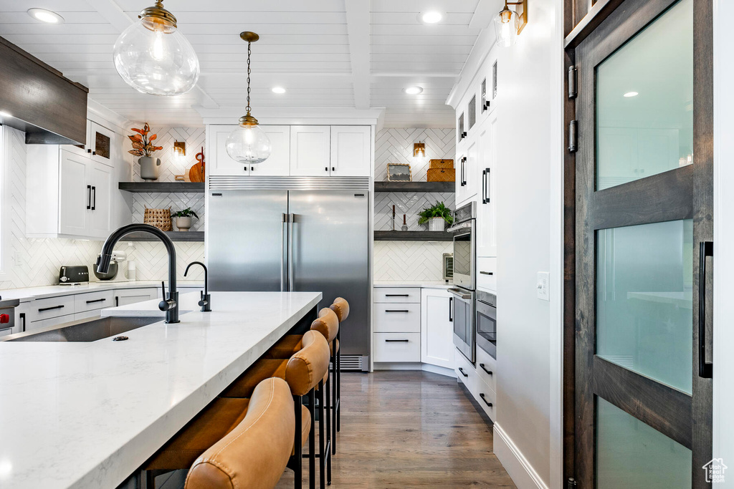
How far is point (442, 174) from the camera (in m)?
4.62
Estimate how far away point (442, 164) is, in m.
4.63
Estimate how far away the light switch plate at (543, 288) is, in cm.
178.6
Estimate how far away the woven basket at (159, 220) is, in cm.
477.3
